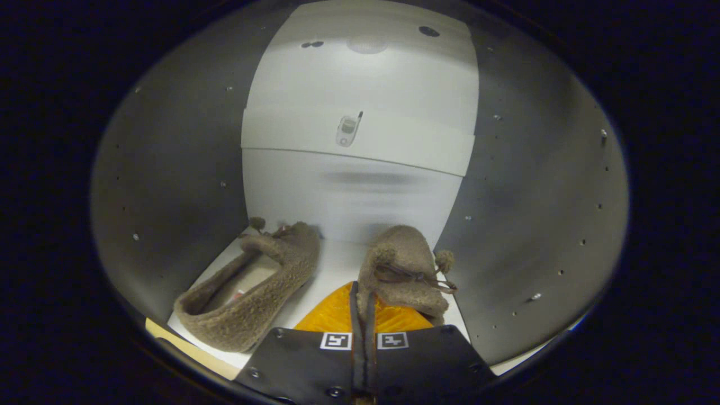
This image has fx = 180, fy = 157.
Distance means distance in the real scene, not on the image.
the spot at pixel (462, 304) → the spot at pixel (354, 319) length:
0.172 m.
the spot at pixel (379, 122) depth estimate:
0.217 m.
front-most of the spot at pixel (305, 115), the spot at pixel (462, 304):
The spot at pixel (462, 304).
